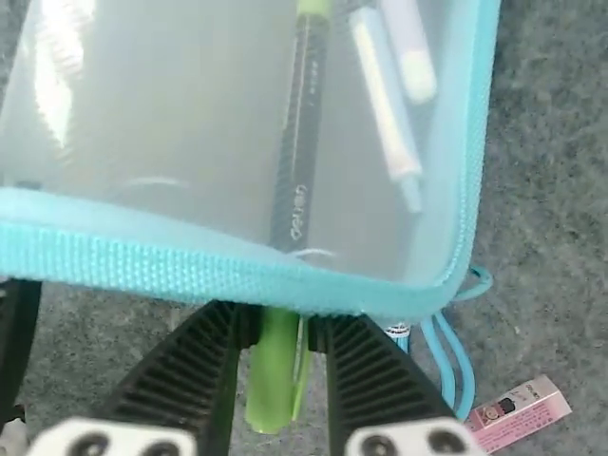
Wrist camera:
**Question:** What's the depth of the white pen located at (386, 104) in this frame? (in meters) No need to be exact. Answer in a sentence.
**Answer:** The camera sees the white pen located at (386, 104) at a depth of 0.17 meters.

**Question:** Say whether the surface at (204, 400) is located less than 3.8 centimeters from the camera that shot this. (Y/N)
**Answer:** N

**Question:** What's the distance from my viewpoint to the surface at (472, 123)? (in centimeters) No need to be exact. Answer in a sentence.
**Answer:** The surface at (472, 123) sits 15 centimeters from the camera.

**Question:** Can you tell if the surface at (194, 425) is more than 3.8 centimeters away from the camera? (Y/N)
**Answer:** Y

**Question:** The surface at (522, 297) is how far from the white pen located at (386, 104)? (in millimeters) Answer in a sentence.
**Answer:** The actual distance between the white pen located at (386, 104) and the surface at (522, 297) is close to 120 millimeters.

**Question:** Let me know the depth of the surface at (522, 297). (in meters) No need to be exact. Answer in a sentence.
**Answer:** The surface at (522, 297) sits 0.21 meters from the camera.

